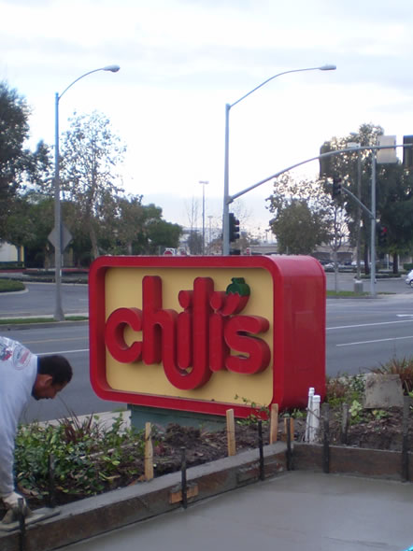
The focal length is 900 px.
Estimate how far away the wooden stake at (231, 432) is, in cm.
747.7
